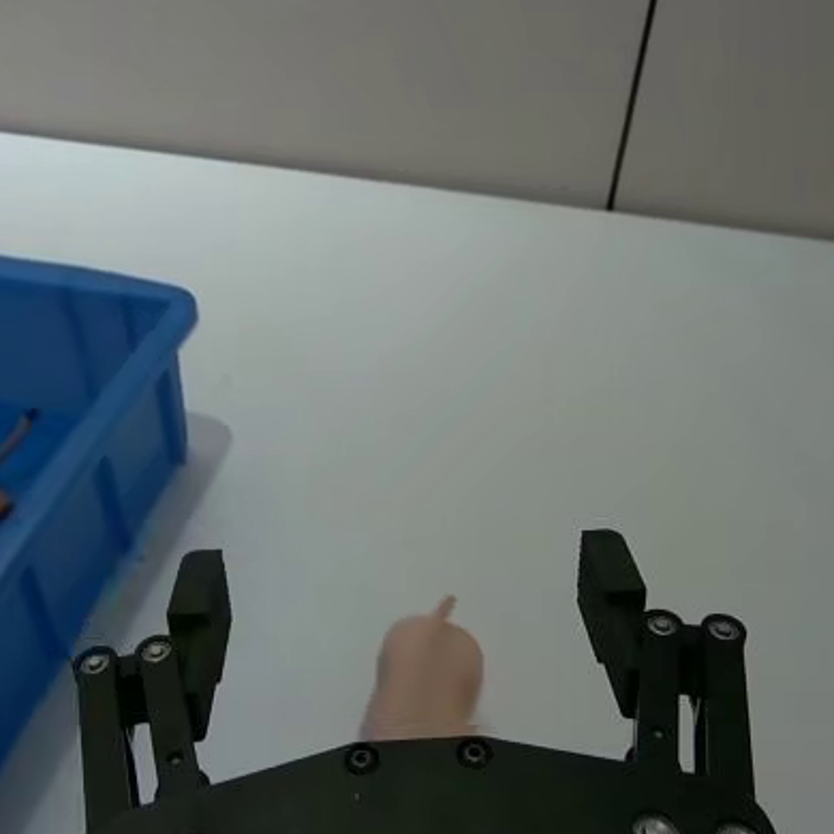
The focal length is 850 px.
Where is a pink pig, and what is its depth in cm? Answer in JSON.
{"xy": [422, 676], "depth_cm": 21.9}
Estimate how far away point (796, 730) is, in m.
0.262
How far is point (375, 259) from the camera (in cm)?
47.3
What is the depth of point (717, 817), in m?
0.100
